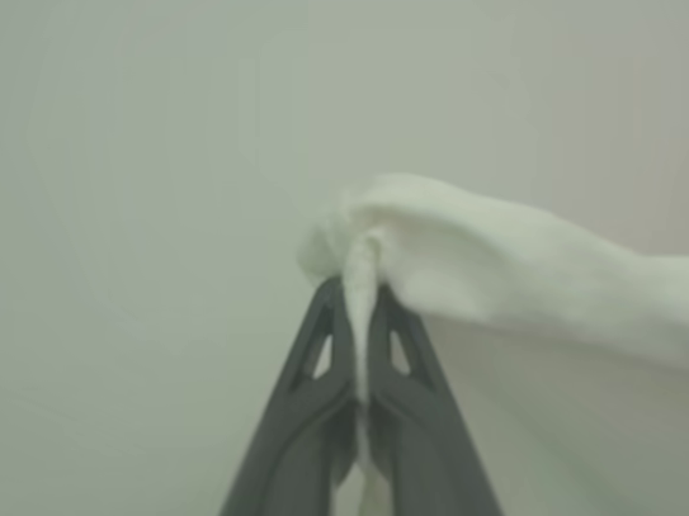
Q: Point <61, 443>: less than 50 centimetres from camera? Answer yes or no.
A: Yes
Q: Point <119, 193>: less than 12 centimetres from camera? Answer yes or no.
A: No
Q: Point <287, 302>: less than 50 centimetres from camera? Answer yes or no.
A: Yes
Q: Point <169, 434>: less than 13 centimetres from camera? Answer yes or no.
A: No
Q: Point <83, 401>: less than 10 centimetres from camera? Answer yes or no.
A: No
